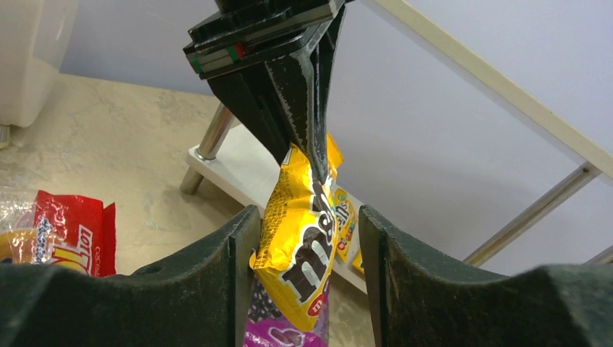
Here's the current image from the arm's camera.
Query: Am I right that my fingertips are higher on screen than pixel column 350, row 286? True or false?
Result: True.
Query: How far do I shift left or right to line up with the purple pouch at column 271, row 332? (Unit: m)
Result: Left: 0.038 metres.
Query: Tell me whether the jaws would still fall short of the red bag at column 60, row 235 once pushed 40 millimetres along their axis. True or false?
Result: False.
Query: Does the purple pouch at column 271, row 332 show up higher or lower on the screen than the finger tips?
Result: Lower.
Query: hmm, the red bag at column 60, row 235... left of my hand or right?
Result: Left.
